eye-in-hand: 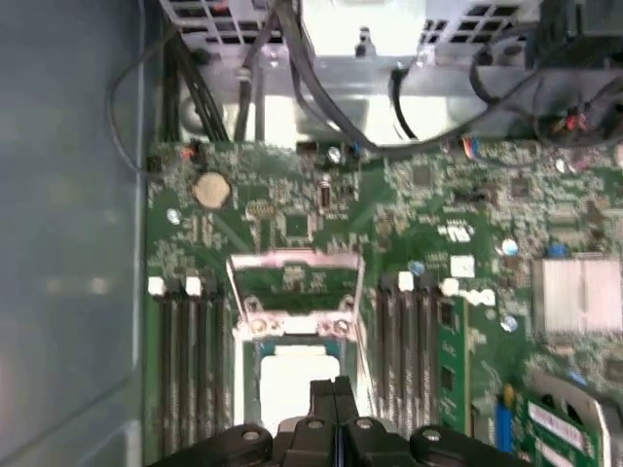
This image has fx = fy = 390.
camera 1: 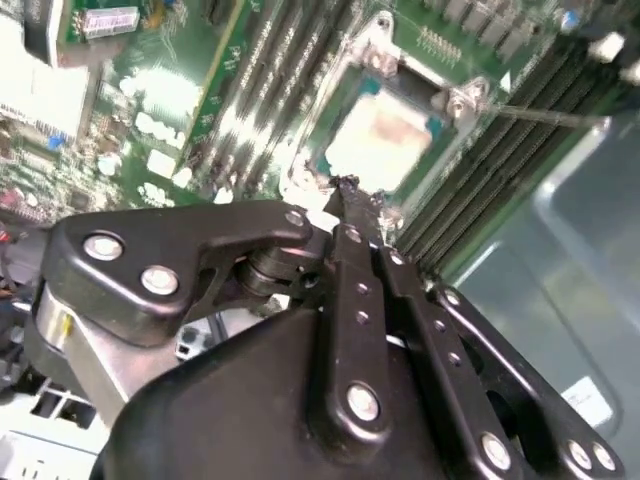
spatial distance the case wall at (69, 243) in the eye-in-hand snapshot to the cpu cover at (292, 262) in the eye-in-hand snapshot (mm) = 109
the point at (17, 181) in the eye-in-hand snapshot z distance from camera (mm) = 127
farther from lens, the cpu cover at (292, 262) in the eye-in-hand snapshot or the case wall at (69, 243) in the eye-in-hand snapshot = cpu cover
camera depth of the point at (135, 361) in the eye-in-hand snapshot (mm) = 215
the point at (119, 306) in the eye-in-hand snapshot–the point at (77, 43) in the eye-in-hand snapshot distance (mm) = 125
